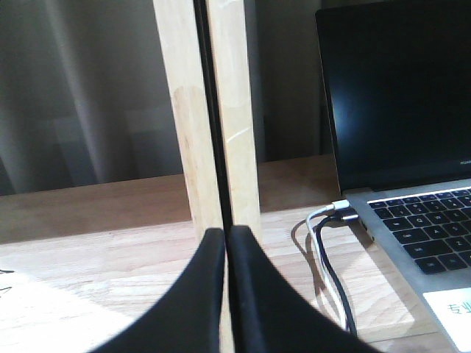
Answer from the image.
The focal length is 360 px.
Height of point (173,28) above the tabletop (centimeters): 22.7
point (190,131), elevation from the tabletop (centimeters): 17.9
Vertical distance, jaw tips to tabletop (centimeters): 16.2
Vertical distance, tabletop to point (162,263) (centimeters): 0.0
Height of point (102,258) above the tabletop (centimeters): 0.0
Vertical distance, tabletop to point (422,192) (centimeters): 1.5
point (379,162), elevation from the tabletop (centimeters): 4.0
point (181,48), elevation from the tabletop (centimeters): 21.8
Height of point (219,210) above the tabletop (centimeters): 13.3
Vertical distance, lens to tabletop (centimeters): 24.0
